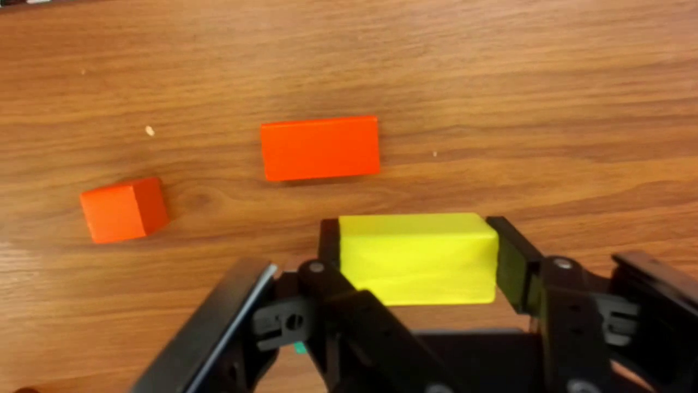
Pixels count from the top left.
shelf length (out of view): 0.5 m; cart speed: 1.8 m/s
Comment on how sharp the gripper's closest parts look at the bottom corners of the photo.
Blurry, out of focus
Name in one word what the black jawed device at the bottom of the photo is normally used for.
Gripping
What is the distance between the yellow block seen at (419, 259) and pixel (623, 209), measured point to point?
0.158 m
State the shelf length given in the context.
0.5 m
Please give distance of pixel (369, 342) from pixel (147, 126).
0.203 m
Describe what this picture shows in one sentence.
A black gripper holds a yellow block above a wood-grain surface where two orange-red blocks lie.
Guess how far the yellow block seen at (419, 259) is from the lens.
0.150 m
